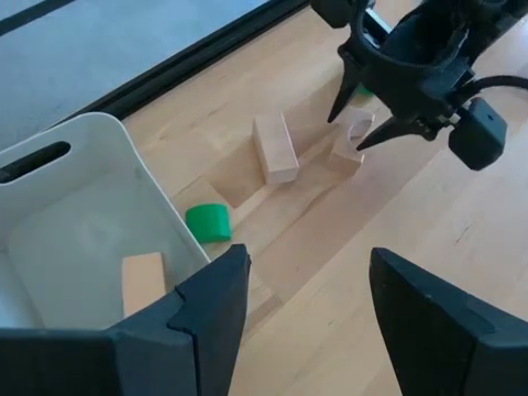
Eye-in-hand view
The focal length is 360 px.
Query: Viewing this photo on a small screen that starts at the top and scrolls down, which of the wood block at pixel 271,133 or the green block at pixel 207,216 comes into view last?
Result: the green block
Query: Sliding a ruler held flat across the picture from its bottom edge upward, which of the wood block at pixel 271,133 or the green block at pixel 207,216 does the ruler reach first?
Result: the green block
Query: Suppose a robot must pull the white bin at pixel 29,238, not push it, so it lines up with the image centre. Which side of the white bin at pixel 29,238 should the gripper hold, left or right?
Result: right
